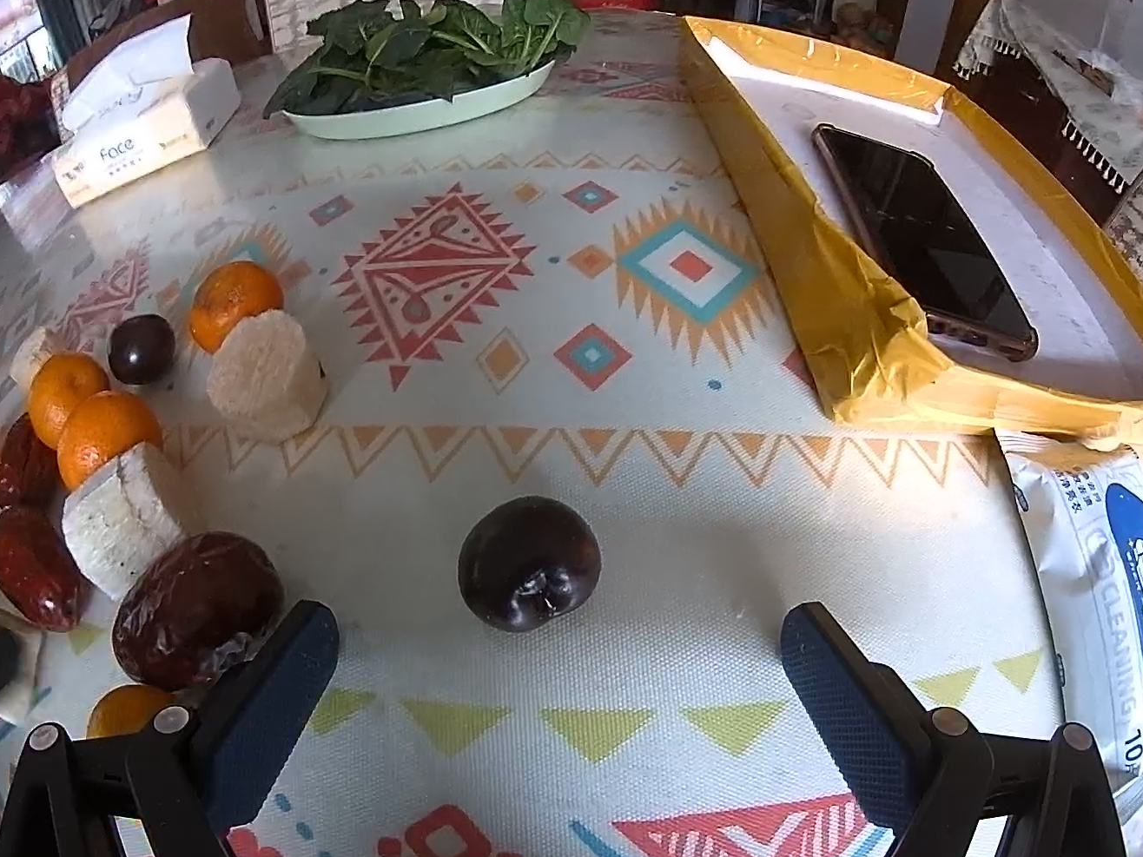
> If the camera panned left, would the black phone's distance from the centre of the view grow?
yes
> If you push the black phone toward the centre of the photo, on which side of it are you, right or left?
right
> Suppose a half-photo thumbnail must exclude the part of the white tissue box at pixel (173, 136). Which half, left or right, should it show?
right
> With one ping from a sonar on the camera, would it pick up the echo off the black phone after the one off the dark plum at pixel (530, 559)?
yes
